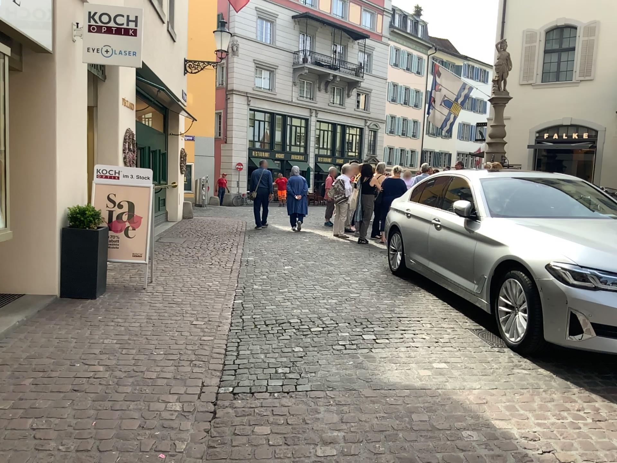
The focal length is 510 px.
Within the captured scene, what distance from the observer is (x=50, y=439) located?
8.22ft

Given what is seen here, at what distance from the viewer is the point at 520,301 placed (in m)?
3.83

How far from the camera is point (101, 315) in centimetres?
451

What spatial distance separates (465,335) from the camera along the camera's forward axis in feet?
14.0

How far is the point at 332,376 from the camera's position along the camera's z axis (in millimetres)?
3393

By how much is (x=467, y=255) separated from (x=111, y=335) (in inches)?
125

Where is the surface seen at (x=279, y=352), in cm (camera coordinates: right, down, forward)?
(-18, 90, 382)

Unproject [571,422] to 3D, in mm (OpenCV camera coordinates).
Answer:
(1461, 1038, 2797)

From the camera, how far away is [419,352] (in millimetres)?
3855

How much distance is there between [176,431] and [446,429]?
1.41 meters

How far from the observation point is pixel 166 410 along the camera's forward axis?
2.88m

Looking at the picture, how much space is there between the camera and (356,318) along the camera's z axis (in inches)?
184

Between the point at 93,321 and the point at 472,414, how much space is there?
312cm

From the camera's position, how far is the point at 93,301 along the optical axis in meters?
4.97

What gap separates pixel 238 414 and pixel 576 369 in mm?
2287

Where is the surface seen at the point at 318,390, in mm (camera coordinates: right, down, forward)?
(91, 981, 3166)
